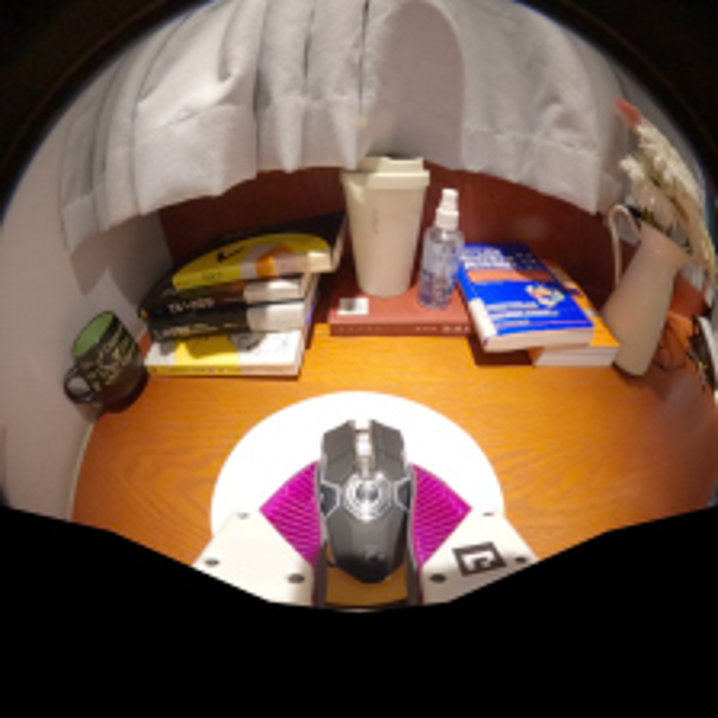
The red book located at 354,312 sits 0.316 meters from the camera.
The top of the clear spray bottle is 0.148 meters above the table.
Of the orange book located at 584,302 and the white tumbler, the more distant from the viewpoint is the orange book.
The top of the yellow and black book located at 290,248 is 0.097 meters above the table.
